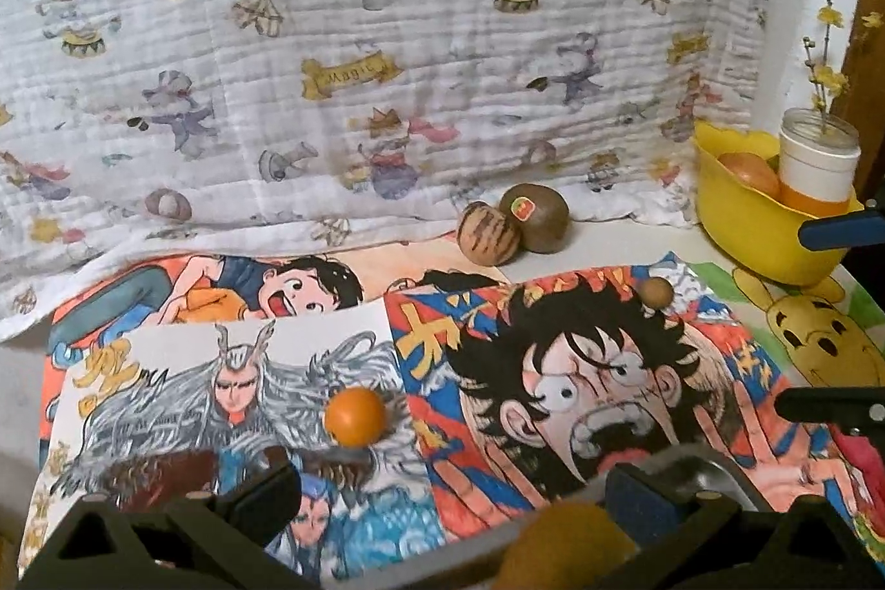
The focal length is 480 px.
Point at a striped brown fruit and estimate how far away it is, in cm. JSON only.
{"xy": [486, 233], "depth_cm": 36.2}
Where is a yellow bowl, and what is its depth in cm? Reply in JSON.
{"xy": [755, 230], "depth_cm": 36.0}
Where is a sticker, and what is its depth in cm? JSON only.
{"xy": [522, 206], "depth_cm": 38.0}
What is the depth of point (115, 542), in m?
0.064
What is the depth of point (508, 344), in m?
0.329
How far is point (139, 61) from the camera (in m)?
0.230
